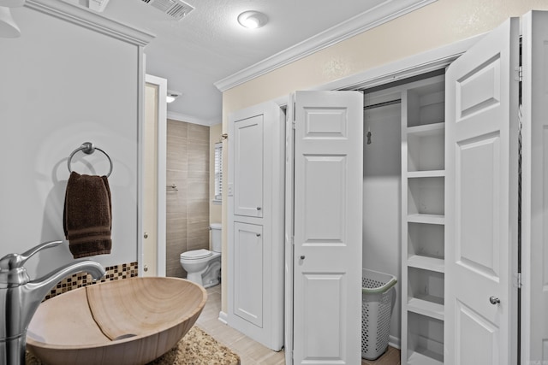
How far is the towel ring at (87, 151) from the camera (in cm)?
108.4
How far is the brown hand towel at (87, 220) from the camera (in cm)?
101.8
